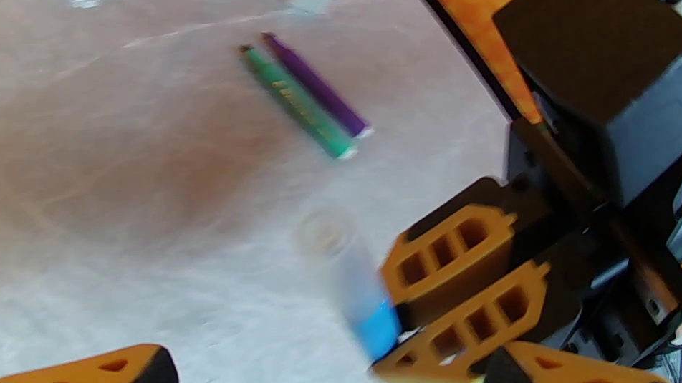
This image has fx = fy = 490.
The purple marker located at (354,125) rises seventeen millimetres from the table.
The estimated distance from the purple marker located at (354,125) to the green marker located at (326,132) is thirty-one millimetres.
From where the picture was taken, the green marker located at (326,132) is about three hundred eighty-two millimetres away.
